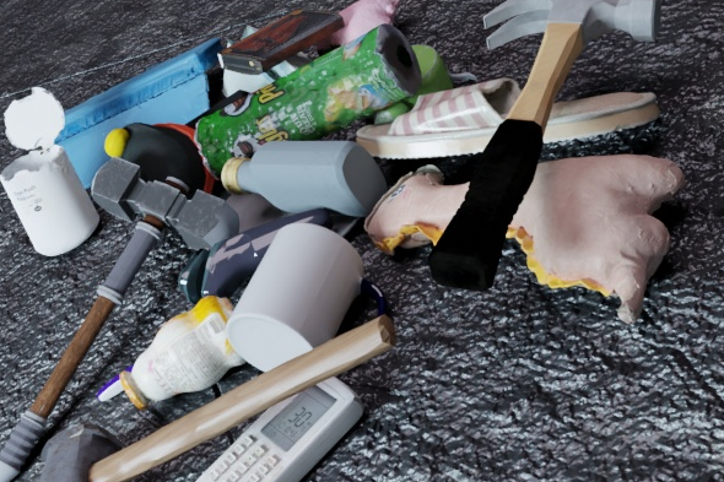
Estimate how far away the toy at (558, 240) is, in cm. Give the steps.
Opposite edges: (405, 175), (668, 250)
Actual size ≈ 20.5 cm
Size in pixels = √((668 - 405)² + (250 - 175)²) = 273 px
Focal length ≈ 1130 px
Depth = focal length × actual size / size in pixels = 1130 × 20.5 / 273 = 84.9 cm
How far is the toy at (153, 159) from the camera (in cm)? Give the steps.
Opposite edges: (106, 139), (213, 178)
Actual size ≈ 11.5 cm
Size in pixels = √((213 - 106)² + (178 - 139)²) = 114 px
Depth = focal length × actual size / size in pixels = 1130 × 11.5 / 114 = 114.0 cm
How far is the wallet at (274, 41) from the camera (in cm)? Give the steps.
Opposite edges: (224, 69), (334, 12)
Actual size ≈ 12.9 cm
Size in pixels = √((334 - 224)² + (69 - 12)²) = 124 px
Depth = focal length × actual size / size in pixels = 1130 × 12.9 / 124 = 117.6 cm
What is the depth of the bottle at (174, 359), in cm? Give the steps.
Opposite edges: (119, 384), (232, 310)
Actual size ≈ 10.9 cm
Size in pixels = √((232 - 119)² + (384 - 310)²) = 135 px
Depth = focal length × actual size / size in pixels = 1130 × 10.9 / 135 = 91.2 cm
